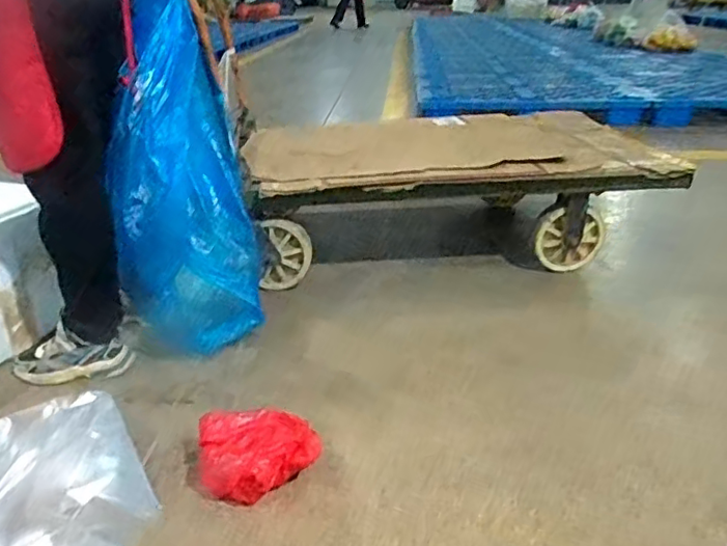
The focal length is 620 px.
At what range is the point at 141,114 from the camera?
1.10 m

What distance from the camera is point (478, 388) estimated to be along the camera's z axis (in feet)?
4.14

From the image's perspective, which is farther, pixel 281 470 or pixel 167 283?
pixel 167 283

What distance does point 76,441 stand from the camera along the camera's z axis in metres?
0.99

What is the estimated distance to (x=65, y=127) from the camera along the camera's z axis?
41.51 inches

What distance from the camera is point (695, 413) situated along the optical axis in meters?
1.17

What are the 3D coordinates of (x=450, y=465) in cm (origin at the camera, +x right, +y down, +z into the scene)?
(14.3, 31.9, 104.2)

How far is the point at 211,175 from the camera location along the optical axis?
4.287 ft

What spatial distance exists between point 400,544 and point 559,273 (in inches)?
41.70

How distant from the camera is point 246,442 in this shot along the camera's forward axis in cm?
95.4

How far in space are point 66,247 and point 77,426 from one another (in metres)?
0.36

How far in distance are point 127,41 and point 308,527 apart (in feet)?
2.95

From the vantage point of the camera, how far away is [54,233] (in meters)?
1.15

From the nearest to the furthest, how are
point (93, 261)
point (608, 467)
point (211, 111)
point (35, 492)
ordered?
1. point (35, 492)
2. point (608, 467)
3. point (93, 261)
4. point (211, 111)

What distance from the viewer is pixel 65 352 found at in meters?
1.24

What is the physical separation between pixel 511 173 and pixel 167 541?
110.7 cm

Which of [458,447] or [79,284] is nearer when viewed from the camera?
[458,447]

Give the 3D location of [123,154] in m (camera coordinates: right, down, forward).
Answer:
(-0.439, -0.218, 1.115)

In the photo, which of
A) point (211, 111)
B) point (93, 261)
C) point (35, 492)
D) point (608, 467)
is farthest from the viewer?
point (211, 111)

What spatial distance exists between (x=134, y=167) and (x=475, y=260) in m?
1.02

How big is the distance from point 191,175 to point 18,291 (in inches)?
17.95

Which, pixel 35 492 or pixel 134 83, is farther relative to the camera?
pixel 134 83

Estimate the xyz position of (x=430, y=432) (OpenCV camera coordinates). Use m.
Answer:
(0.119, 0.283, 1.118)
